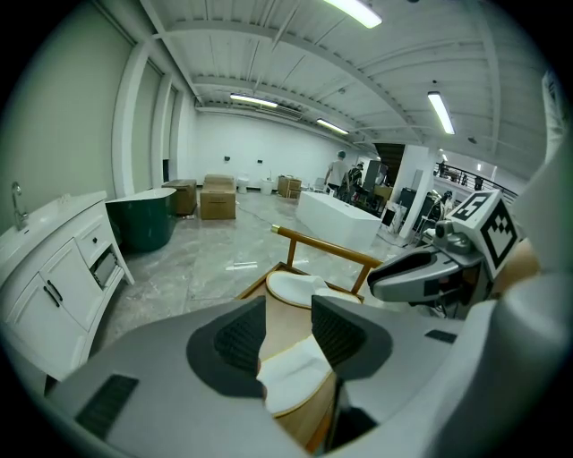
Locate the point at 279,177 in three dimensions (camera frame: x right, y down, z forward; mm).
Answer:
(-237, -1841, 4531)

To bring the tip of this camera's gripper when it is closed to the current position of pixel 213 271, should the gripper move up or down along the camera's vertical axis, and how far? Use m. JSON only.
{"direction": "down", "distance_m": 0.336}

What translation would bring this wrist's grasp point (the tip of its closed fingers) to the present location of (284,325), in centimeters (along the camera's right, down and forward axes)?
(-1.3, 16.7, 16.5)

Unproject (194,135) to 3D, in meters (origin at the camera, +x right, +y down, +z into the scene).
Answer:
(-2.816, -2.913, 3.166)

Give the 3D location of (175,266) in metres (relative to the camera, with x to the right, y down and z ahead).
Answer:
(-1.082, 0.351, 1.071)

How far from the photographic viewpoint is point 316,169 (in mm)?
4975

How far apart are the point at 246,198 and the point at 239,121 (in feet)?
8.575

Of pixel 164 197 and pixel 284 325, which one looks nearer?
pixel 284 325

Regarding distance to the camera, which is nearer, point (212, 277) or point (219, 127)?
point (212, 277)

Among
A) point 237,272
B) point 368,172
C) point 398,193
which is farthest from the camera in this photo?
point 368,172

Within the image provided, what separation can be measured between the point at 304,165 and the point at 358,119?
2405 mm

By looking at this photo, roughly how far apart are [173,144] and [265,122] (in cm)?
290.2

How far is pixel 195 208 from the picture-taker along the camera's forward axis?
2328 mm

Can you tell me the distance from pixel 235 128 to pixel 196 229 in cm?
372.8

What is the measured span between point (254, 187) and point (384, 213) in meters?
4.200

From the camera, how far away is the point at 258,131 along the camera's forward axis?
379.5 cm

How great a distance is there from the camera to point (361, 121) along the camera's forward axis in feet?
9.908

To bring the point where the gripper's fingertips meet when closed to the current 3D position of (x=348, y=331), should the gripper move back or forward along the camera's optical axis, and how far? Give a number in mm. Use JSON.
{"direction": "back", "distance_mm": 55}

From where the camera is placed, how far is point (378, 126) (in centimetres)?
282.2

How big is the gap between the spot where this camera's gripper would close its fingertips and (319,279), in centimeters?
26.8

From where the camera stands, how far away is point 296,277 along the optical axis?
13.97 inches

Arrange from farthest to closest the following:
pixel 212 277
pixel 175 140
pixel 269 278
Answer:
1. pixel 175 140
2. pixel 212 277
3. pixel 269 278

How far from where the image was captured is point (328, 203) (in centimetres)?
207.4

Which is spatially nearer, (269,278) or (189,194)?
(269,278)

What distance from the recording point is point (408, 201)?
2.984m

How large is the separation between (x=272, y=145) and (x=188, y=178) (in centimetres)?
288.1

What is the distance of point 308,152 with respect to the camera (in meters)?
4.579
